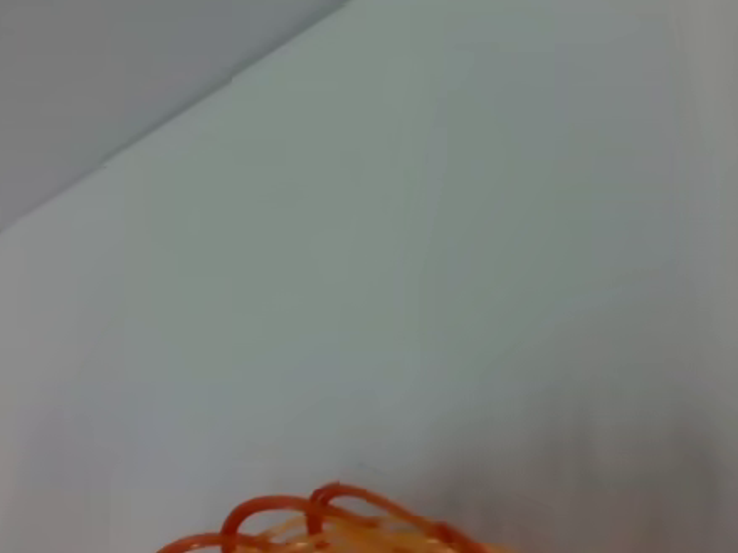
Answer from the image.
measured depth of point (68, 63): 0.424 m.
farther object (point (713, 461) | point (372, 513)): Point (372, 513).
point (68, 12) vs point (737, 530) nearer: Point (737, 530).
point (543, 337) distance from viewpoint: 0.267 m.
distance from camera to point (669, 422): 0.232 m.
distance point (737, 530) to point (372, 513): 0.101 m.
